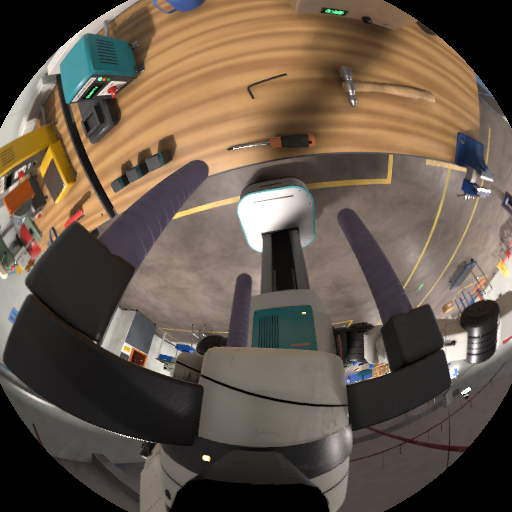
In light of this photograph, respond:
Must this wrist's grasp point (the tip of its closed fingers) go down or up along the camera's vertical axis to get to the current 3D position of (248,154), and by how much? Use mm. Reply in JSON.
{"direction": "up", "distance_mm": 217}

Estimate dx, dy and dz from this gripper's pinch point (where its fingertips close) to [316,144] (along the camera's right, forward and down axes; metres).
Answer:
(0.136, 0.193, -0.238)

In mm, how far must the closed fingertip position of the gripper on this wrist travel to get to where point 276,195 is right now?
920

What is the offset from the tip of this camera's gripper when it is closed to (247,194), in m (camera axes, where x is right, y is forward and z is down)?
(-0.058, 0.855, -0.345)

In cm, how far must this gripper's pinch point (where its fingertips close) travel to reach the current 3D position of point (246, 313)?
7.7

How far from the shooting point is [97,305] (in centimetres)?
2.6

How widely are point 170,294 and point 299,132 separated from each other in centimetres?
260.3

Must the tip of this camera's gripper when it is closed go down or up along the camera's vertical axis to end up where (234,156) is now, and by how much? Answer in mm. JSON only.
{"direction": "up", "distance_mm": 215}

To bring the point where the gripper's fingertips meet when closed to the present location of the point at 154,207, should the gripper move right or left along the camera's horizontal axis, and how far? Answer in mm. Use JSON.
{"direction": "left", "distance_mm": 43}

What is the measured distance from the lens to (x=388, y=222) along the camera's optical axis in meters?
1.301

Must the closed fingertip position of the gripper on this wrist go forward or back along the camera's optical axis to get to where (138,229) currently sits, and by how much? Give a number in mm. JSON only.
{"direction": "back", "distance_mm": 95}

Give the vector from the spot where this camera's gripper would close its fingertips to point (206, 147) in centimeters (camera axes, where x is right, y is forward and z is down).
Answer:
(-12.7, 21.2, -23.8)

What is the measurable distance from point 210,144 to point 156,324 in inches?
167.86

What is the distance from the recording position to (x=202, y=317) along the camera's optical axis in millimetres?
2784

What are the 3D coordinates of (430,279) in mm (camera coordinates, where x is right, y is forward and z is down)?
(3033, 1875, 408)

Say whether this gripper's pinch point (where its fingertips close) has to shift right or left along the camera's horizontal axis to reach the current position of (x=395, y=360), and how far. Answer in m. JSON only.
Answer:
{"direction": "right", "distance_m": 0.051}

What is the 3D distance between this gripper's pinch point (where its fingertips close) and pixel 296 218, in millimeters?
1008

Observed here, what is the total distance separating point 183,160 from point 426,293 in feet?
13.550

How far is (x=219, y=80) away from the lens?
231mm

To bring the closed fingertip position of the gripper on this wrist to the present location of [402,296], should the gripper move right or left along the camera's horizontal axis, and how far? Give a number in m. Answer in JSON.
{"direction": "right", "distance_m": 0.060}
